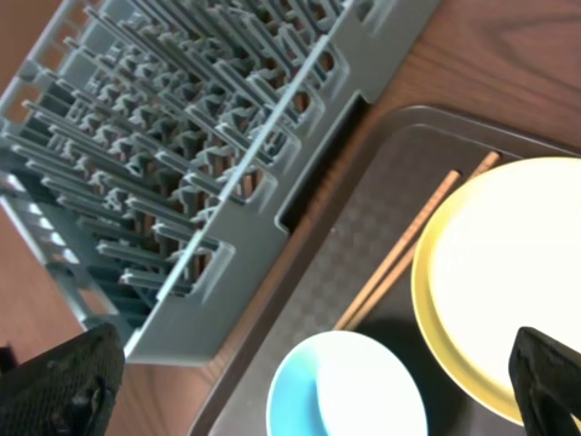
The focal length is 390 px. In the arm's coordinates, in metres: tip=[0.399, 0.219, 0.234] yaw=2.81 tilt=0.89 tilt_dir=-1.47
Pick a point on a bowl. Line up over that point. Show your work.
Bowl: at (343, 391)
Where the gripper would land: (452, 362)
Error right in the image ≈ -0.089 m
Error up in the image ≈ -0.024 m
Image right, in the arm's axes = (cos(yaw), sin(yaw)) = (cos(2.81), sin(2.81)) = (-0.946, 0.326)
Image up, in the arm's axes = (-sin(yaw), cos(yaw)) = (-0.326, -0.946)
Move = error right × image right + error up × image up = -0.089 × (-0.946, 0.326) + (-0.024) × (-0.326, -0.946) = (0.092, -0.006) m
New position = tip + move = (0.399, 0.219) + (0.092, -0.006) = (0.491, 0.213) m
Length of the move = √(0.092² + (-0.006)²) = 0.092 m
Lined up before the move (within 0.02 m)? 0.092 ≥ 0.02, so no
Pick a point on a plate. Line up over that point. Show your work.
Plate: at (561, 244)
Where the gripper would land: (452, 362)
Error right in the image ≈ 0.082 m
Error up in the image ≈ 0.080 m
Image right, in the arm's axes = (cos(yaw), sin(yaw)) = (cos(2.81), sin(2.81)) = (-0.946, 0.326)
Image up, in the arm's axes = (-sin(yaw), cos(yaw)) = (-0.326, -0.946)
Move = error right × image right + error up × image up = 0.082 × (-0.946, 0.326) + 0.080 × (-0.326, -0.946) = (-0.104, -0.049) m
New position = tip + move = (0.399, 0.219) + (-0.104, -0.049) = (0.295, 0.170) m
Length of the move = √((-0.104)² + (-0.049)²) = 0.115 m
Lined up before the move (within 0.02 m)? 0.115 ≥ 0.02, so no
